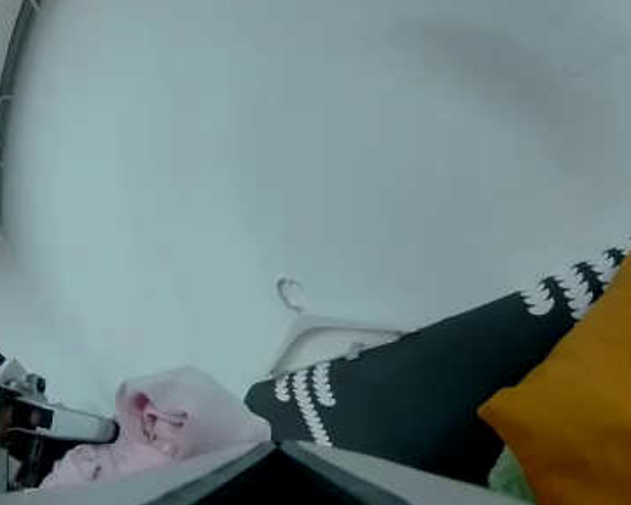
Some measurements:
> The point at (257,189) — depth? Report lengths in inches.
21.9 inches, roughly.
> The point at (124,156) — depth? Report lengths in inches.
26.6 inches, roughly.
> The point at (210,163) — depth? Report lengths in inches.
22.9 inches, roughly.
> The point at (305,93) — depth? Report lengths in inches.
18.8 inches, roughly.
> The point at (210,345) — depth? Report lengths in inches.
27.2 inches, roughly.
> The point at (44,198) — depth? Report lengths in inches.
36.4 inches, roughly.
